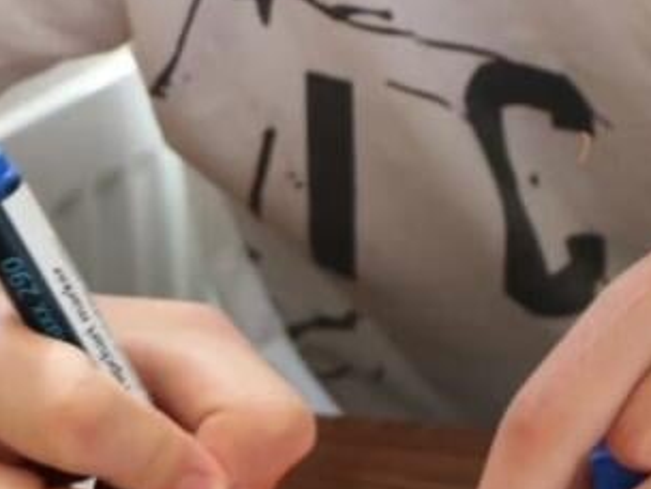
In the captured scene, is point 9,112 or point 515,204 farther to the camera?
point 9,112

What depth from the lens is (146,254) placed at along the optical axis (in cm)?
106

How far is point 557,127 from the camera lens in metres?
0.77

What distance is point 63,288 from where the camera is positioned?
22.4 inches

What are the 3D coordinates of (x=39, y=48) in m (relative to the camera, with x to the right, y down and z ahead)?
(-0.10, -0.07, 0.76)

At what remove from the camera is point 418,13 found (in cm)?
75

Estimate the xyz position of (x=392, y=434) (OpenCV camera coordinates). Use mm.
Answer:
(22, 60, 728)

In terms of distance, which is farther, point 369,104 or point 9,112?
point 9,112

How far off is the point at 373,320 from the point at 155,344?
0.92 ft

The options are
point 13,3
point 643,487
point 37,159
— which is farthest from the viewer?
point 37,159

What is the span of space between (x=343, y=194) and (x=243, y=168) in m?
0.04

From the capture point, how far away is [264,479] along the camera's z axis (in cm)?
58

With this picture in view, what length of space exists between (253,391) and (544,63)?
0.22 m

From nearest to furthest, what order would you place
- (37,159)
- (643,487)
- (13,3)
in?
(643,487) → (13,3) → (37,159)

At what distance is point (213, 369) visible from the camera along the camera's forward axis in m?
0.60

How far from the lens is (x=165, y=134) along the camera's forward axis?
812 millimetres

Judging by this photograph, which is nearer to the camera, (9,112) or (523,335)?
(523,335)

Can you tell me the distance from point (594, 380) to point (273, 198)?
0.84ft

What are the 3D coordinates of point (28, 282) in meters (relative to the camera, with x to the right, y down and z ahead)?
(-0.07, 0.01, 0.57)

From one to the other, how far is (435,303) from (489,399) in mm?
58

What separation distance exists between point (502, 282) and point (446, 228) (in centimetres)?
3

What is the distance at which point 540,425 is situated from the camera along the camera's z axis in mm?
584

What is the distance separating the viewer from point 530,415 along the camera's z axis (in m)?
0.59
